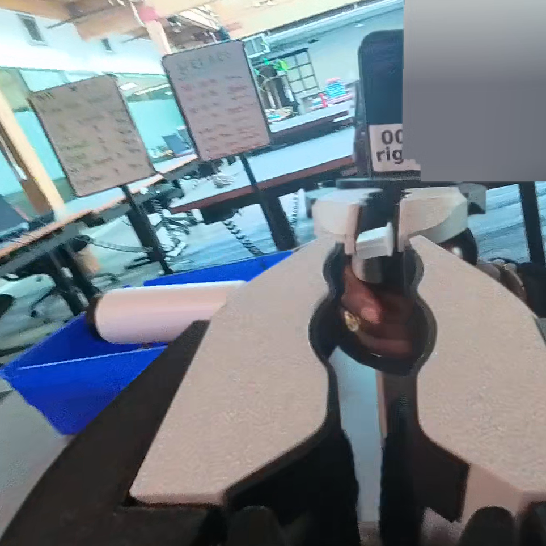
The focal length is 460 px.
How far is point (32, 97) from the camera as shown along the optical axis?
155.6 centimetres

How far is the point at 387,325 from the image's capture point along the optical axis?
0.237 metres

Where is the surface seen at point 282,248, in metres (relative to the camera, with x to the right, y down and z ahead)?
(0.061, -0.091, 1.765)

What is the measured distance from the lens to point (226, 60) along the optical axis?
1.477 metres

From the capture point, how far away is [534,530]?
0.177ft

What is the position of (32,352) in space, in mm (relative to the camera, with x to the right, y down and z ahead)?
(-264, 93, 610)

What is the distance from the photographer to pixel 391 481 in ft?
1.126

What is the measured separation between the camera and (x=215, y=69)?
148.2 centimetres

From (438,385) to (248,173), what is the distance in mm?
1588

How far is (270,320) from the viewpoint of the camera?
0.096 meters

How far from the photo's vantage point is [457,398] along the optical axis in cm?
7.1

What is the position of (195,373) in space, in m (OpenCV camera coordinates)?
(-0.012, 0.018, 0.086)

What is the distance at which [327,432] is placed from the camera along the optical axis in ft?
0.232
